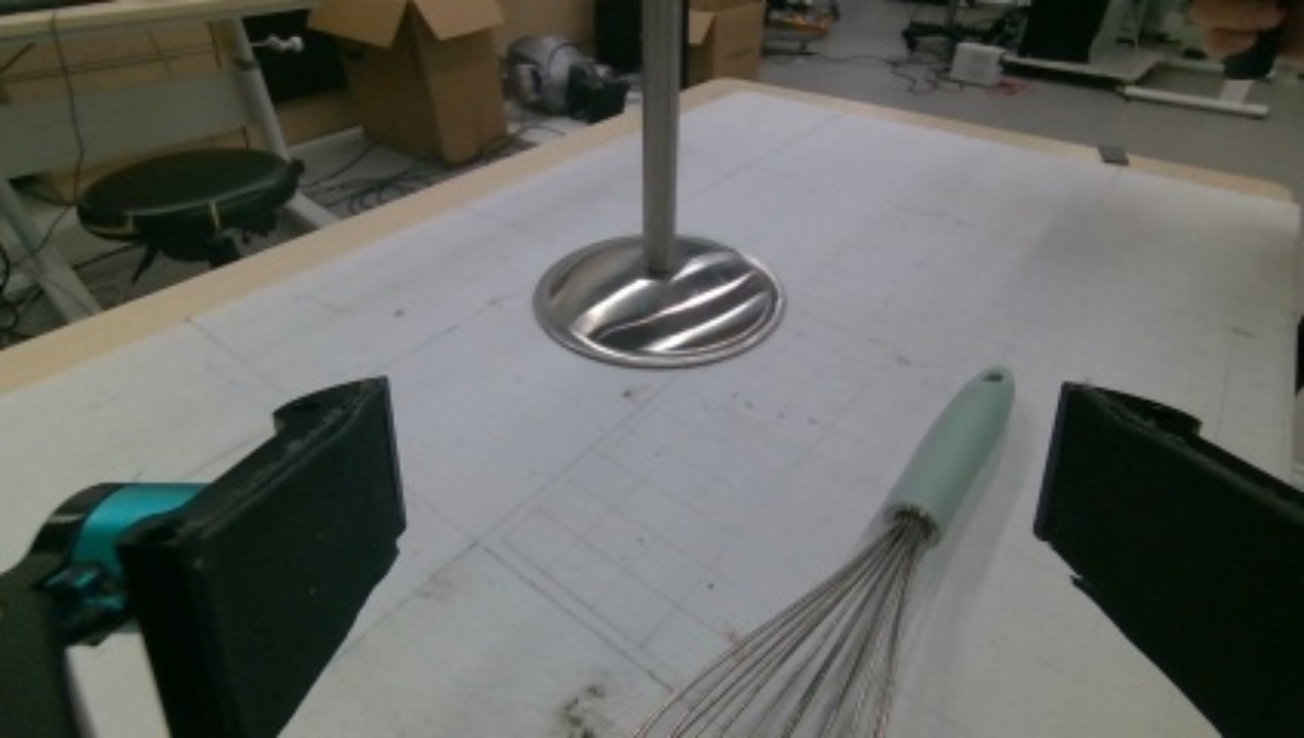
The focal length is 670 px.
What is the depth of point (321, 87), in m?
2.414
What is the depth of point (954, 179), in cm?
54.9
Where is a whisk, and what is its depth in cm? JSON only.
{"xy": [804, 678], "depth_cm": 21.7}
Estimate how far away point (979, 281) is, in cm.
41.7
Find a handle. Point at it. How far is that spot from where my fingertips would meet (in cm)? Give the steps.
Where the fingertips would meet: at (709, 413), depth ≈ 11.4 cm
Handle: at (961, 438), depth ≈ 27.3 cm
Forward = object depth - fingertip depth = 27.3 - 11.4 = 15.9 cm
Right of the fingertips ≈ 11.7 cm
Down from the fingertips ≈ 2.1 cm
Distance = √(forward² + right² + down²) = √(15.9² + 11.7² + 2.1²) = 19.9 cm
